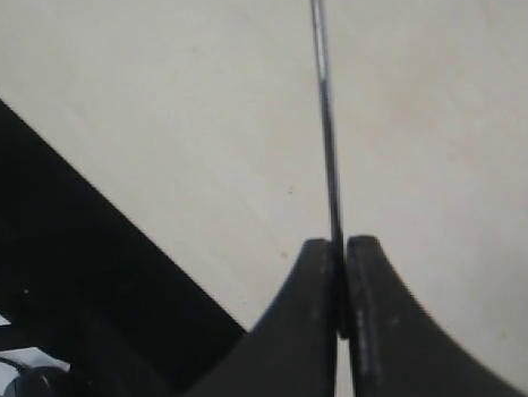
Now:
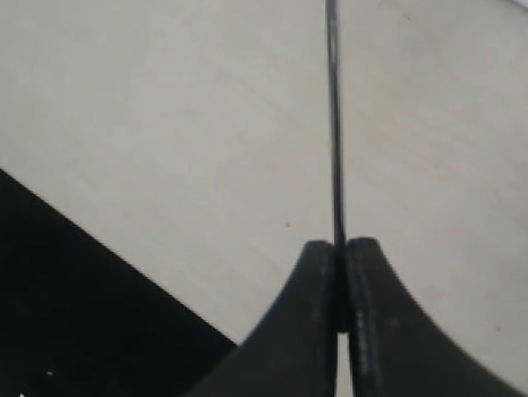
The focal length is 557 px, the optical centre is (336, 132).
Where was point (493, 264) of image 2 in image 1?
[512, 266]
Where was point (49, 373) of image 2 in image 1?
[26, 291]
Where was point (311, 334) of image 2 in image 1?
on the gripper
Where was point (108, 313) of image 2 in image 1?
[90, 244]
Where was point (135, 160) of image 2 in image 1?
[131, 95]
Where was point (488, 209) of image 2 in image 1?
[518, 208]
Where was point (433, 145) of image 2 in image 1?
[468, 130]
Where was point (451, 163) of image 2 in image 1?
[485, 153]
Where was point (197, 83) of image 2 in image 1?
[209, 20]
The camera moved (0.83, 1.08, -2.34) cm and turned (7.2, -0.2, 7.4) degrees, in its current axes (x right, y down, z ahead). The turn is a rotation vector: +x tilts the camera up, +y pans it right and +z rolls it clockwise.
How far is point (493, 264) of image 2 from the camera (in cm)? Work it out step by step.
Same point in image 1: (512, 266)
Lens distortion: small
Corrected for the turn = (512, 266) rotated by (-7.2, 0.2, -7.4) degrees = (542, 317)
Disparity in y = 317 - 264 = 53 px
Pixels from centre = 317 - 132 = 185 px
Depth = (focal length × move down - pixels from centre × move ahead) / disparity = (557 × 1.08 - 185 × (-2.34)) / 53 = (601.56 - (-432.9)) / 53 = 1034.46 / 53 = 19.5 cm
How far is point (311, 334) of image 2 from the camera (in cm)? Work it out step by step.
Same point in image 1: it moves with the camera, so can't triangulate
Estimated depth ≈ 8.0 cm
